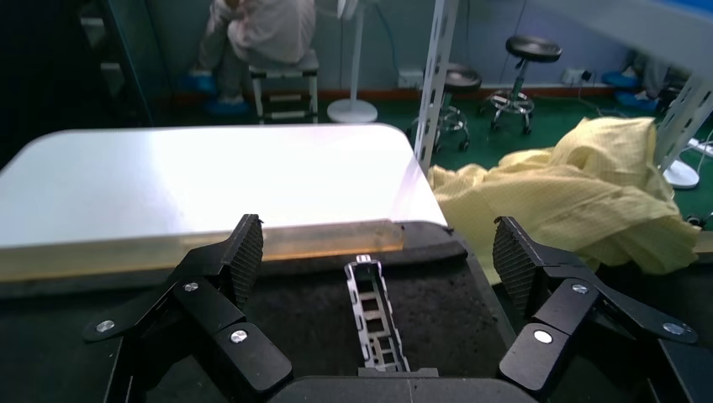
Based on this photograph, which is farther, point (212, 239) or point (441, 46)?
point (441, 46)

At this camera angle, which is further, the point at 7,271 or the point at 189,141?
the point at 189,141

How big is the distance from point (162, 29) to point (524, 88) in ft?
8.330

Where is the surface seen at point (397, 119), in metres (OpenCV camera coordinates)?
(0.259, -0.579, 2.470)

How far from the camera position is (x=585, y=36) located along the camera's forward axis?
2.681 m

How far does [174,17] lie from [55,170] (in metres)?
1.990

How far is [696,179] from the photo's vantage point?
203.6 cm

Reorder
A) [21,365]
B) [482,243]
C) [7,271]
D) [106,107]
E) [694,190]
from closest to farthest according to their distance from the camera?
[21,365], [7,271], [482,243], [106,107], [694,190]

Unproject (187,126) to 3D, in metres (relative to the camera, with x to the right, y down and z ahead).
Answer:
(-1.032, -0.479, 2.205)

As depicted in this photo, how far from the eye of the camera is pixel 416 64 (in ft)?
8.398

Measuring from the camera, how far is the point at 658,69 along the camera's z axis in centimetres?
280.7

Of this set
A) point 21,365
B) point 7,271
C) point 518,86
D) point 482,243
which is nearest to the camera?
point 21,365

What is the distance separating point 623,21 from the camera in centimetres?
20.7

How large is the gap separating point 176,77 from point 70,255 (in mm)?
2272

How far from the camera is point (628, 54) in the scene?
2.856 meters

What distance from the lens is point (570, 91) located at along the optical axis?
2942 mm

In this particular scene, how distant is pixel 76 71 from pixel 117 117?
22.5 centimetres

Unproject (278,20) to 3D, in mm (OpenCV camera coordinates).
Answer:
(-389, -901, 1773)

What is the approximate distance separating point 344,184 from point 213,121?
2.034 meters

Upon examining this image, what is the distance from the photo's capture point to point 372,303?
34.3 cm

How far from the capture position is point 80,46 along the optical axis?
1.438 m

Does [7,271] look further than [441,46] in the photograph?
No

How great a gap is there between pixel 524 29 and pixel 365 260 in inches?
110.00
